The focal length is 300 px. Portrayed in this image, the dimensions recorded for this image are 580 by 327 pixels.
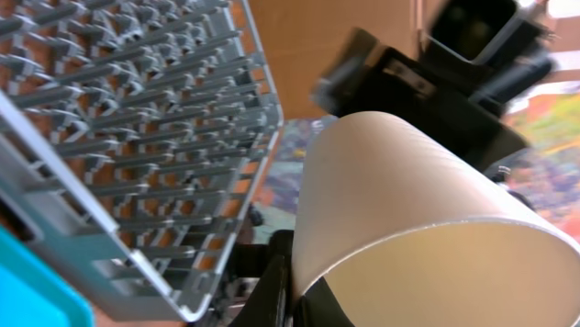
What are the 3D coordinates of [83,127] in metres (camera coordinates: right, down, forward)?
(-0.223, -0.039, 0.322)

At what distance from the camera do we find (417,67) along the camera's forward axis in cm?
21.2

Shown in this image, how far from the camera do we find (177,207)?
1.491 ft

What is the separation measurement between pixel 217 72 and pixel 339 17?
389mm

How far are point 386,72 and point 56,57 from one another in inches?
12.76

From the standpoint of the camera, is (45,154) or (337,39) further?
(337,39)

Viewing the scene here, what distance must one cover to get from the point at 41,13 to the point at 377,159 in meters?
0.370

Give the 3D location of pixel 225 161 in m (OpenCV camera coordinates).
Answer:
(-0.116, -0.004, 0.536)

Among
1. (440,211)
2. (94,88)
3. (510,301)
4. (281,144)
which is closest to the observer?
(440,211)

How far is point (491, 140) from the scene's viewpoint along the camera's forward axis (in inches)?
7.72

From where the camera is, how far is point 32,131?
0.197 m

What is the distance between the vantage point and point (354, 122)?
12.9 cm

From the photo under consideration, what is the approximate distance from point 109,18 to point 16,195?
0.245 metres

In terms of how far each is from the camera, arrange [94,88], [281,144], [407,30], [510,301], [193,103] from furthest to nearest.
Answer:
[281,144] → [407,30] → [193,103] → [94,88] → [510,301]

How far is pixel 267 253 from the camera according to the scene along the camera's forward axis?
0.538 meters

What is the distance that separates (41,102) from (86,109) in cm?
5.6

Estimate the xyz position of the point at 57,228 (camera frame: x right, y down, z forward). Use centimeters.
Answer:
(-19.8, 5.5, 25.3)

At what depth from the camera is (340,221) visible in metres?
0.077

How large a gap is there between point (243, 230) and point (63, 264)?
13.75 inches

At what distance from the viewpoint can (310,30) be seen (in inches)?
31.25

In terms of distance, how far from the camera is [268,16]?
2.591 ft

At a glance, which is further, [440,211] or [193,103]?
[193,103]

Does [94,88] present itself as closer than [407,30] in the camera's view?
Yes
